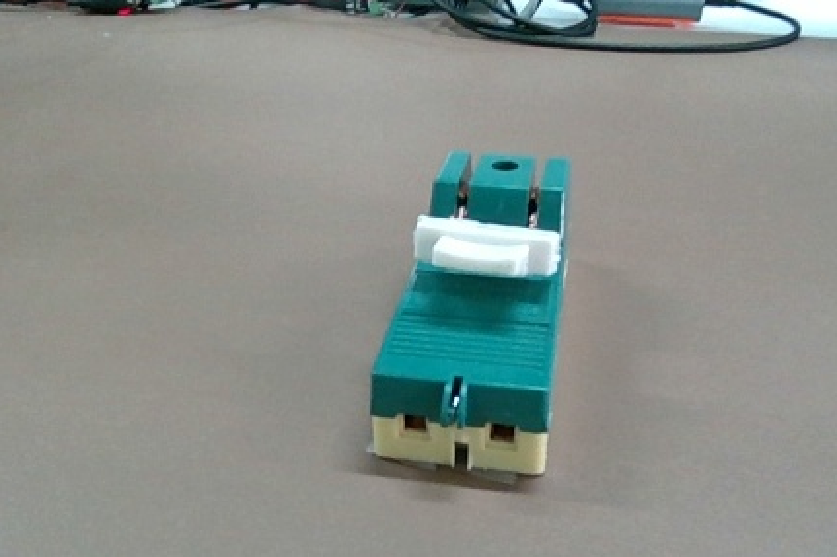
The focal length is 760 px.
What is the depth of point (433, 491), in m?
0.187
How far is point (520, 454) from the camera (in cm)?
18.6
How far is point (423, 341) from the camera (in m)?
0.192
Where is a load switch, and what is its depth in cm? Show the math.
Position in the image: (470, 324)
Endpoints: (399, 303), (560, 319)
Size in the image = √((560 − 399)² + (319 − 303)²) = 162 px
Real size ≈ 4.4 cm
Depth = focal length × real size / size in the image = 760 × 4.4 / 162 = 20.6 cm
